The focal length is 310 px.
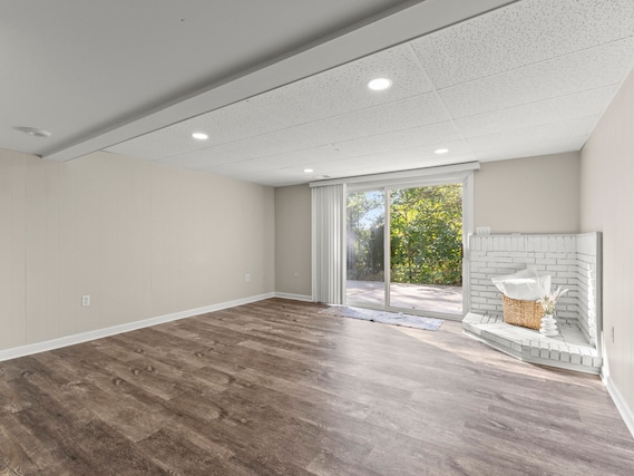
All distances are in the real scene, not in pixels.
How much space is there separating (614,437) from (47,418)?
11.7ft

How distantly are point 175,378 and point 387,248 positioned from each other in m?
3.54

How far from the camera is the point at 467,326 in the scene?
3.75 m

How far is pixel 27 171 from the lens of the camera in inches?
134

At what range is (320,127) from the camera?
2919mm

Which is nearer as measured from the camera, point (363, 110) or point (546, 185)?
point (363, 110)

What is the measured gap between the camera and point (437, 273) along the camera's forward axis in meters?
4.82

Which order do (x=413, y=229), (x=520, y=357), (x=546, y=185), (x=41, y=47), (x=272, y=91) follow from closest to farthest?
1. (x=41, y=47)
2. (x=272, y=91)
3. (x=520, y=357)
4. (x=546, y=185)
5. (x=413, y=229)

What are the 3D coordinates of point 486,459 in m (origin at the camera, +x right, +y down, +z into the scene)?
(0.91, 1.19, 1.66)

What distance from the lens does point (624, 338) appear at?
6.73ft

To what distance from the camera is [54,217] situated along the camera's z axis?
355 centimetres

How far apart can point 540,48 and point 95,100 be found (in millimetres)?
2929

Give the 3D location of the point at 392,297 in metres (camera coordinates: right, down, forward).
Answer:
(1.25, 0.97, 5.10)

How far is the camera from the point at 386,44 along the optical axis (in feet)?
5.13

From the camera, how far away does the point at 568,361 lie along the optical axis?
279 centimetres

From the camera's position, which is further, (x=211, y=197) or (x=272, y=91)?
(x=211, y=197)

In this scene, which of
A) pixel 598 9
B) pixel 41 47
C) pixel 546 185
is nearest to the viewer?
pixel 598 9

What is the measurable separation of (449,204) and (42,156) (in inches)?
204

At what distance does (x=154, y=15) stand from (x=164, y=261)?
3.69 meters

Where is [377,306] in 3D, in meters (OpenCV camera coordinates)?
(1.01, 1.14, 5.20)

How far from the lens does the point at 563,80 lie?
6.71 ft

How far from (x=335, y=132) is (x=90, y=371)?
317 centimetres

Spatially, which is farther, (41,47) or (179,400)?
(179,400)
